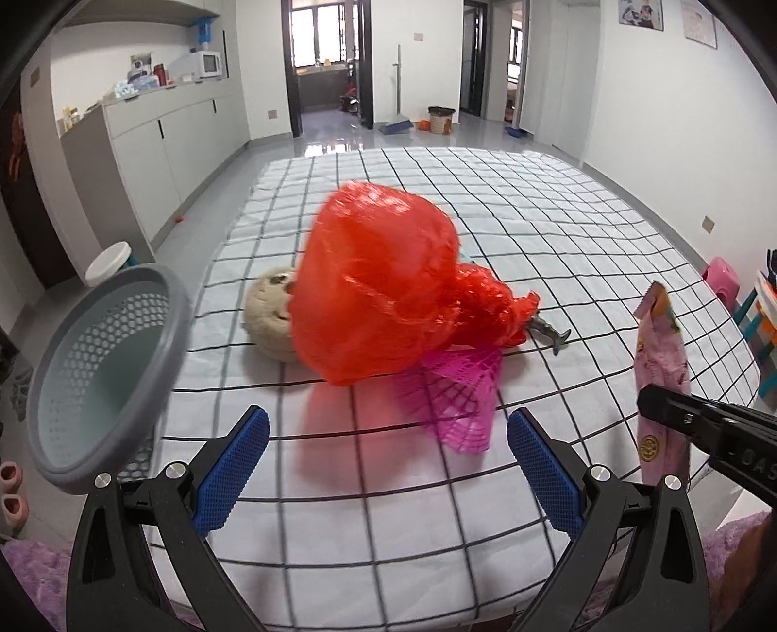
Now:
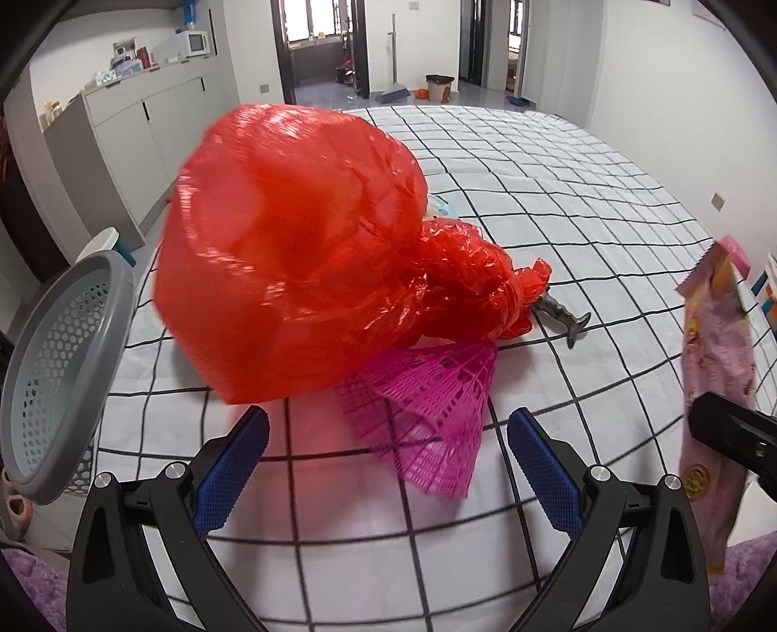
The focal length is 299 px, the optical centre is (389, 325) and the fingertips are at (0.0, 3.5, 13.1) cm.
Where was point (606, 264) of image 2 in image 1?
[586, 293]
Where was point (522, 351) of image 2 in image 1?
[520, 357]
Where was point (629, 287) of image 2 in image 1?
[605, 310]
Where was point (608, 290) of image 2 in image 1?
[587, 313]
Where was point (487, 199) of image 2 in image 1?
[492, 241]
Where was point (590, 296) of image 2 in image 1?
[572, 318]
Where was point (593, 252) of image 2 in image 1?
[576, 283]
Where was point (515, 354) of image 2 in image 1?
[514, 359]
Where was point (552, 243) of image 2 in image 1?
[543, 277]
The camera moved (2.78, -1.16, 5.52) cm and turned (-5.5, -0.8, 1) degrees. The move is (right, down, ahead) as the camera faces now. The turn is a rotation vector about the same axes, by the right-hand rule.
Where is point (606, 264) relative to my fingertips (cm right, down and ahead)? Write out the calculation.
Same point in image 1: (586, 293)
Lens distortion: too large to triangulate
Depth by eye ≈ 18.7 cm
Right of the camera ≈ 17.2 cm
Down from the camera ≈ -4.8 cm
Offset = (right, down, depth) − fingertips = (17.2, -4.8, 18.7) − (0.0, 3.5, 13.1) = (17.2, -8.3, 5.6) cm
Is that point where the fingertips would close? no
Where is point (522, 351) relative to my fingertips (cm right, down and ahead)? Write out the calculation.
Same point in image 1: (520, 357)
Lens distortion: small
Without the rotation = (520, 357) rotated by (5.5, 0.8, -1) degrees = (525, 326)
Parallax in y = 326 − 351 = -25 px
Pixels from centre = 326 − 325 = 1 px
Depth = (focal length × move down − pixels from centre × move ahead) ÷ parallax = (299 × (-1.16) − 1 × 5.52) ÷ (-25) = (-346.84 − 5.52) ÷ (-25) = -352.36 ÷ (-25) = 14.1 cm
Right of the camera ≈ 6.8 cm
Down from the camera ≈ 1.3 cm
Offset = (right, down, depth) − fingertips = (6.8, 1.3, 14.1) − (0.0, 3.5, 13.1) = (6.8, -2.2, 1.0) cm
Is that point where the fingertips would close? no
